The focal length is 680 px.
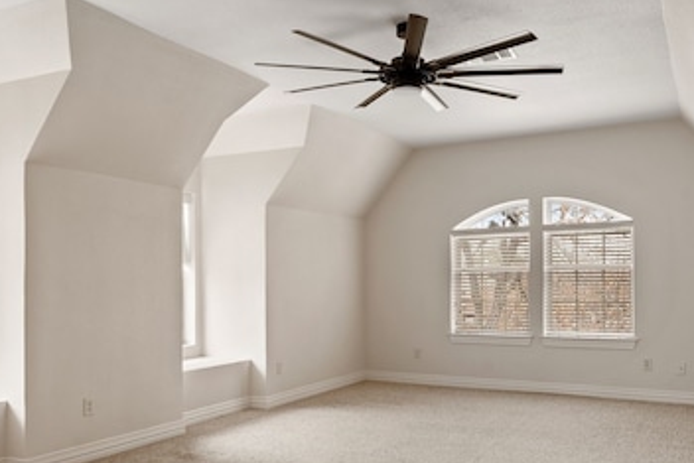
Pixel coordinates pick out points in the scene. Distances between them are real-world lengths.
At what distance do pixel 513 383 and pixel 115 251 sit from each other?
4598mm

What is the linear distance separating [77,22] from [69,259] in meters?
1.61

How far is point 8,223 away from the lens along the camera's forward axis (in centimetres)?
461

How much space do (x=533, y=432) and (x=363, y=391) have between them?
2579mm

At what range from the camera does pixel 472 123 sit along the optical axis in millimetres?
6993

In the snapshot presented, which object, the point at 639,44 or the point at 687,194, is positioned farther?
the point at 687,194

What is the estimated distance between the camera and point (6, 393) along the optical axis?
457 cm

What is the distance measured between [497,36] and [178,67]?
2.19 metres

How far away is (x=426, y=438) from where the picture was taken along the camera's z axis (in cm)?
537

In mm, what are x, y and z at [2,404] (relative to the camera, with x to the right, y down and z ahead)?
(-2291, 1163, 4533)

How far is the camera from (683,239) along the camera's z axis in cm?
682

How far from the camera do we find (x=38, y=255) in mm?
4614

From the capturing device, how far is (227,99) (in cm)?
545

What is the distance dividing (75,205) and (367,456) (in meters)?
2.74

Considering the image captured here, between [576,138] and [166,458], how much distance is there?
207 inches

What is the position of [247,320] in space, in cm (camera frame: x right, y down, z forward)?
(-102, 92, 701)

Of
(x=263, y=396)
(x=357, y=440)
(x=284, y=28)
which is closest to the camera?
(x=284, y=28)

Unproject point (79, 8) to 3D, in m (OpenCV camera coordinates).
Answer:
(-1.52, -1.26, 4.07)

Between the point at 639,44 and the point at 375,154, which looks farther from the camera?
the point at 375,154

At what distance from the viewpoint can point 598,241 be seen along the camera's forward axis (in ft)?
23.8

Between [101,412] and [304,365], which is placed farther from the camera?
[304,365]

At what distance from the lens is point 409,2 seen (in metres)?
4.02

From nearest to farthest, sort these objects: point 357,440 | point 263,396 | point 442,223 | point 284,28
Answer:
point 284,28 < point 357,440 < point 263,396 < point 442,223
